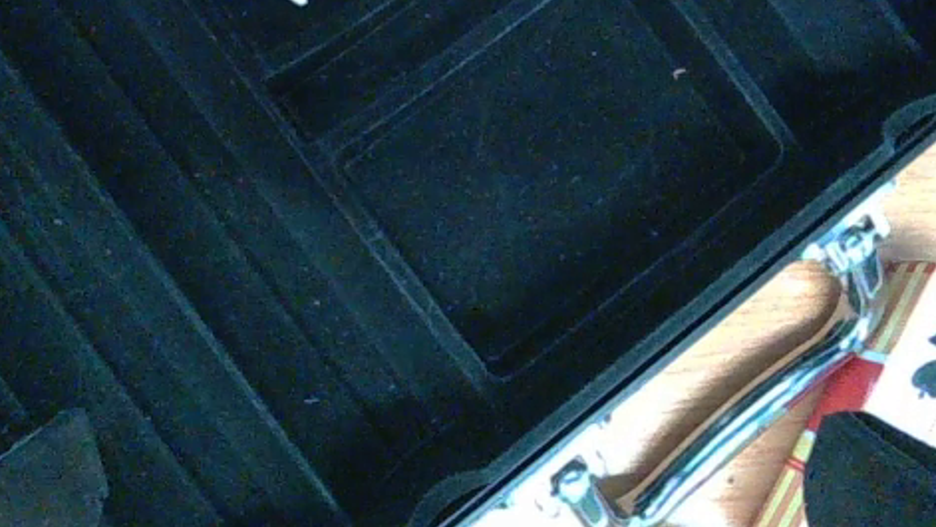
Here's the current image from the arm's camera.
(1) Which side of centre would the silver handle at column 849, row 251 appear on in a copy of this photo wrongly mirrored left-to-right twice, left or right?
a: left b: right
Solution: b
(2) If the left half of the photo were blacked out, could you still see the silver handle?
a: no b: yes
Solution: b
